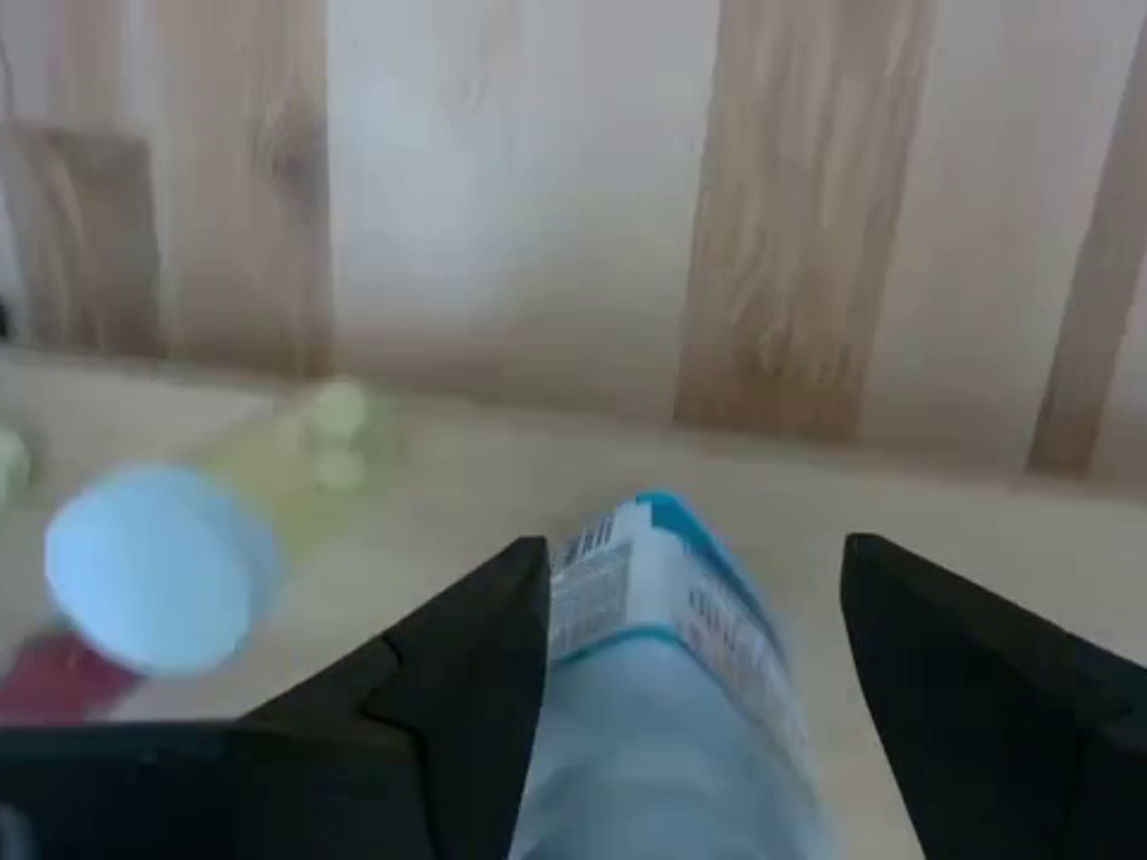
What width must the gripper clear to close on the white cap at pixel (163,560)? Tell me briefly.

2.6 cm

how far away is the white cap at pixel (163,560) from the camera in this shot
Tell me briefly.

It's roughly 9.4 cm from the lens.

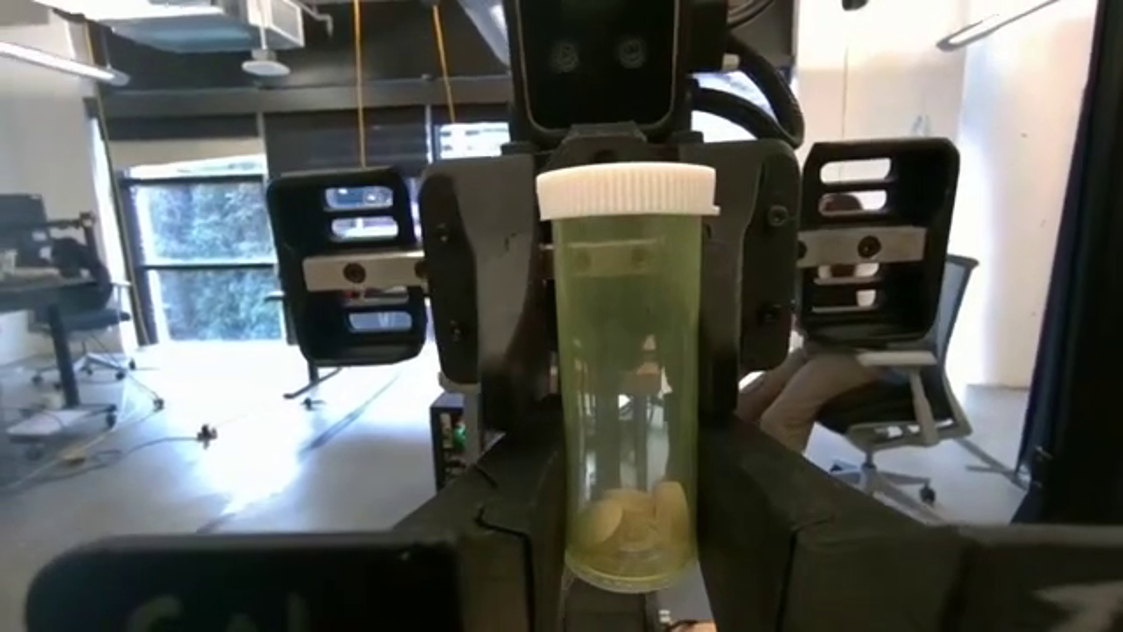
how far away is the white cap from the camera in this shot
Tell me briefly.

It's roughly 8.0 cm from the lens.

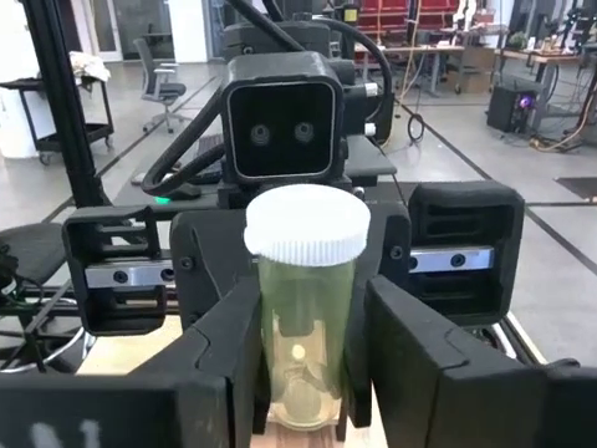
how far away is the cap at pixel (307,219) from the camera in this shot
Tell me briefly.

It's roughly 7.9 cm from the lens.

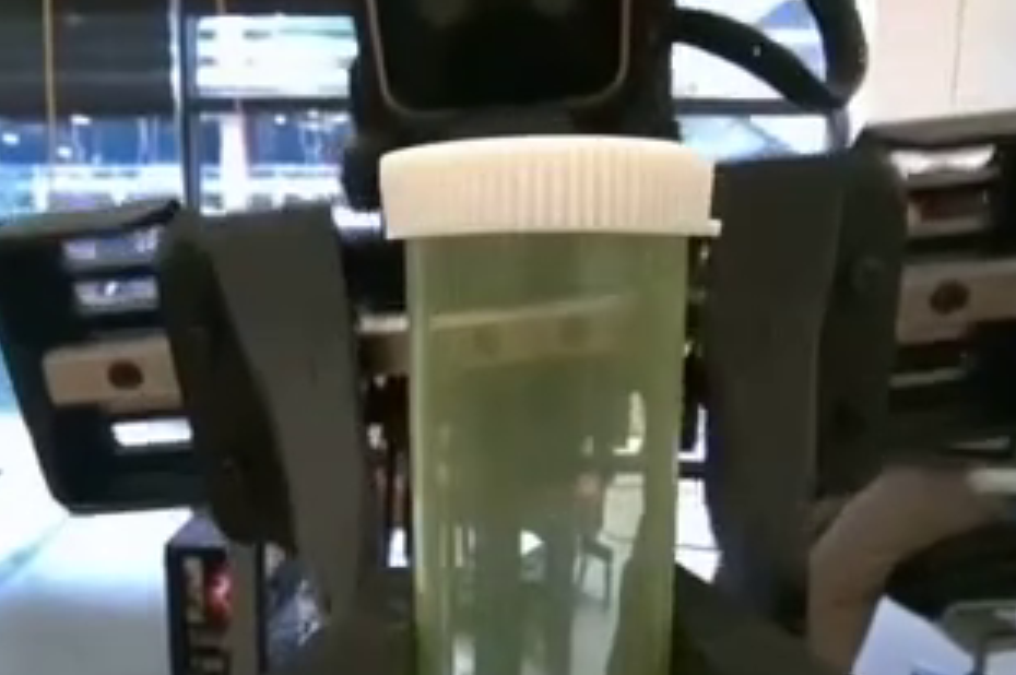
how far away is the white cap from the camera in this shot
Tell me briefly.

It's roughly 8.1 cm from the lens.

